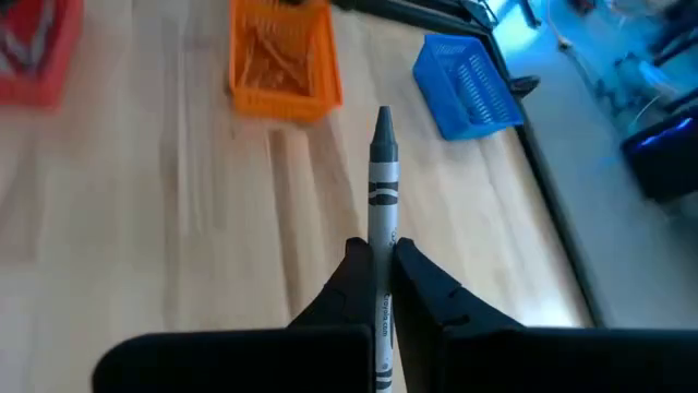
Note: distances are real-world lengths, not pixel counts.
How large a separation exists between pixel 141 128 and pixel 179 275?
14.3 cm

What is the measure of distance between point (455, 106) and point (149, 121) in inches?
14.00

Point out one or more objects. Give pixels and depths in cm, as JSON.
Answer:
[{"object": "orange basket", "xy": [278, 59], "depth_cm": 41.3}, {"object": "grey crayon", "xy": [382, 164], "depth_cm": 9.6}]

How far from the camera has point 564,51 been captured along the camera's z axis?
9.348ft

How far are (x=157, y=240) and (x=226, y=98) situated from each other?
165 mm

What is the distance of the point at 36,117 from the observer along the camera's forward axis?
0.956 ft

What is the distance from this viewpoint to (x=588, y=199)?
2.151m

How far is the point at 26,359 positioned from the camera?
23.3cm

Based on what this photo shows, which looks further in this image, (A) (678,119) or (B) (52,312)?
(A) (678,119)

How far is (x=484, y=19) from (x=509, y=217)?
0.387m

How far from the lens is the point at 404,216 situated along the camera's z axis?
0.413m

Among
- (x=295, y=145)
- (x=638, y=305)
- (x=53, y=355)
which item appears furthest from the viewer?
(x=638, y=305)

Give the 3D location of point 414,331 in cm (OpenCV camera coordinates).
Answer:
(1.2, 2.8, 7.4)

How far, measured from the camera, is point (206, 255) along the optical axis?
1.002 ft

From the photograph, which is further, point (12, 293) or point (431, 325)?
point (12, 293)

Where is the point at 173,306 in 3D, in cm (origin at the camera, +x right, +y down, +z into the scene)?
(-14.6, 8.8, 28.0)

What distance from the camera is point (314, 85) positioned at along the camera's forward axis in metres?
0.415

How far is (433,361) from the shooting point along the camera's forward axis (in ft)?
0.207
